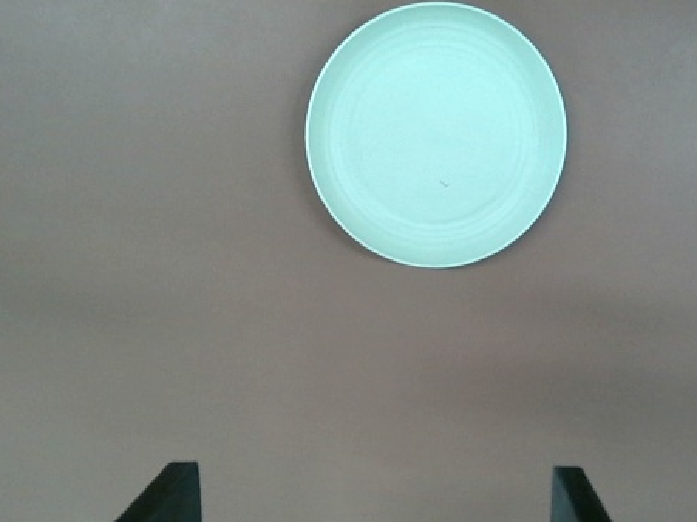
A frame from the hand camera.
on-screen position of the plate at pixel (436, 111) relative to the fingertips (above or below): above
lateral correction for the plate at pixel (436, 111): right
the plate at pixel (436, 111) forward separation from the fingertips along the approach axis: 387 millimeters
